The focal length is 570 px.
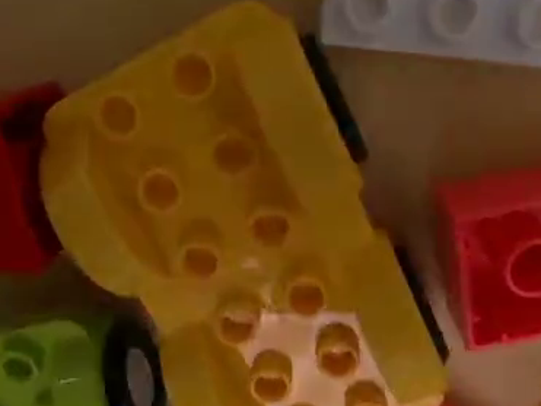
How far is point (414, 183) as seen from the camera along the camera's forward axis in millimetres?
132

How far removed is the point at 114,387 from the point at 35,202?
1.96 inches

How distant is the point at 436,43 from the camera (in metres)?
0.12

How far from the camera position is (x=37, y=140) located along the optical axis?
0.11 meters

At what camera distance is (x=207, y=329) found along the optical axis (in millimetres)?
120

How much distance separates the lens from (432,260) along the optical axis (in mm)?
136

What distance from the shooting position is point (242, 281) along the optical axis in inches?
4.62

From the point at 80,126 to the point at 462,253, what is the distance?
0.08 meters

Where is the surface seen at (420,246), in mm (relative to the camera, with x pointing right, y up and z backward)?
(36, -10, -135)

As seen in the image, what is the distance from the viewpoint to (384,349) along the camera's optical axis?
0.388ft

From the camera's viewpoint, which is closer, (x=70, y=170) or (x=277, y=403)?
(x=70, y=170)

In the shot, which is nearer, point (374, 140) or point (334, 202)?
point (334, 202)

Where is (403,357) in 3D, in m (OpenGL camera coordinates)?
(0.028, -0.033, -0.118)

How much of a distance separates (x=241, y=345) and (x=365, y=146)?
52mm

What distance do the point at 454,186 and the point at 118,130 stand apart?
72 millimetres

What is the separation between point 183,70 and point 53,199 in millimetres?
34

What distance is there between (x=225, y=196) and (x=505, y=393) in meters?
0.10

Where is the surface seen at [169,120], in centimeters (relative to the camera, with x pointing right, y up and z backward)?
(-1.9, 1.5, -10.9)

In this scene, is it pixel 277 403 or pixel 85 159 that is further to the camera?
pixel 277 403

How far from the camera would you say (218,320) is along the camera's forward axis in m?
0.12

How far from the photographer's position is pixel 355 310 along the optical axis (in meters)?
0.12
